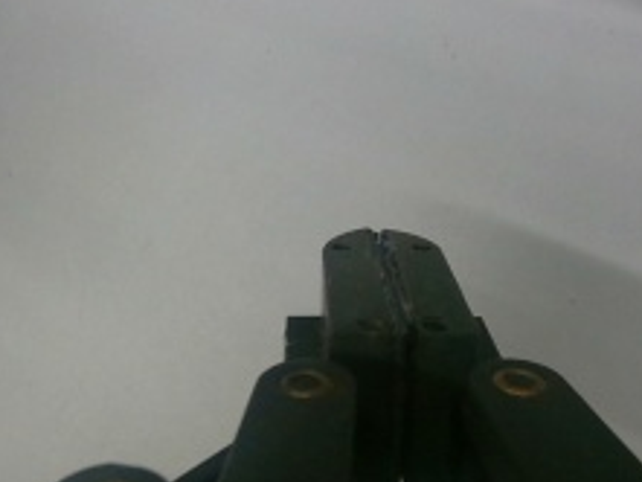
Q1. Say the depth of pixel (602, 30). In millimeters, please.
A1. The depth of pixel (602, 30) is 144 millimeters.

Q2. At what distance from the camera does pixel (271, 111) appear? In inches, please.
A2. Relative to the camera, pixel (271, 111) sits at a depth of 6.8 inches.

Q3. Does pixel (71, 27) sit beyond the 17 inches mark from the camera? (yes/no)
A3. No.

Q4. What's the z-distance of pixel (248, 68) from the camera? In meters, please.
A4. Along the camera's viewing axis, pixel (248, 68) is 0.178 meters out.

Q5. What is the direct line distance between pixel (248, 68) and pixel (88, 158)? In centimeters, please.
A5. The distance from pixel (248, 68) to pixel (88, 158) is 5.7 centimeters.

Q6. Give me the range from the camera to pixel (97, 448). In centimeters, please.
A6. Relative to the camera, pixel (97, 448) sits at a depth of 16.8 centimeters.

